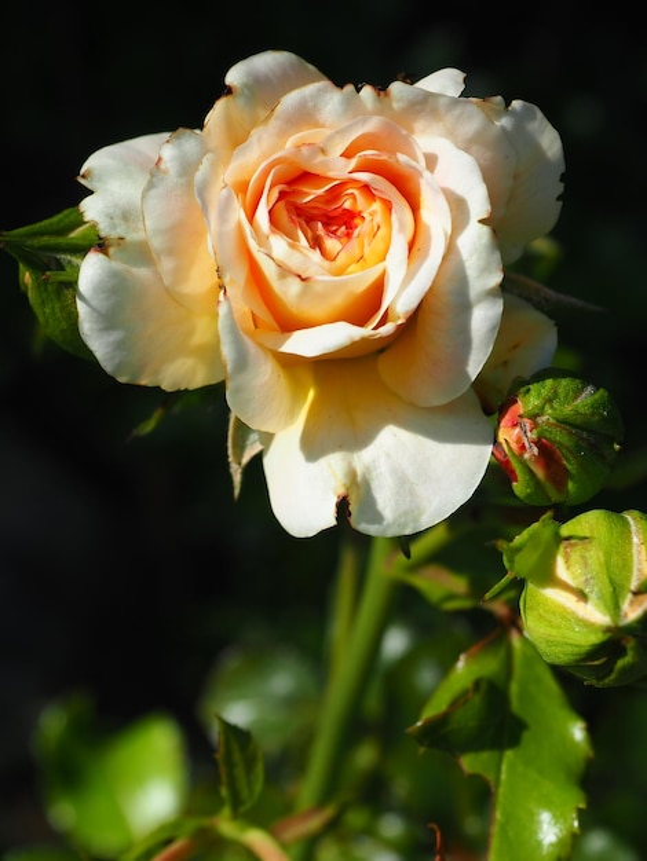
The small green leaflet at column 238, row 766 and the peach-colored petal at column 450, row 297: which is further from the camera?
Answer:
small green leaflet
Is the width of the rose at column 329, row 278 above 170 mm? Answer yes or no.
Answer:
No.
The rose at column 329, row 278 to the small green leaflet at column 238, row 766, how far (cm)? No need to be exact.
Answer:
10
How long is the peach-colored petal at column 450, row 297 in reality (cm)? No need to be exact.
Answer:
4
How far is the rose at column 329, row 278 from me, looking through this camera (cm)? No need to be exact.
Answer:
27
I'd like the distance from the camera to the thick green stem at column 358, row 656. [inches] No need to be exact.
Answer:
14
